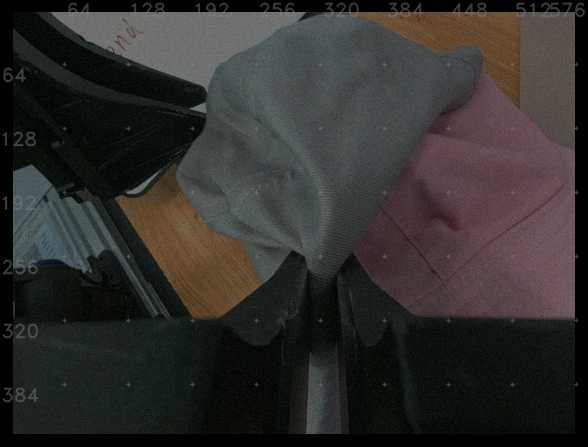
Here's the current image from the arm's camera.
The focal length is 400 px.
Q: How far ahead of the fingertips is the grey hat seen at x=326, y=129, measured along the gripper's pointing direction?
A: 18 mm.
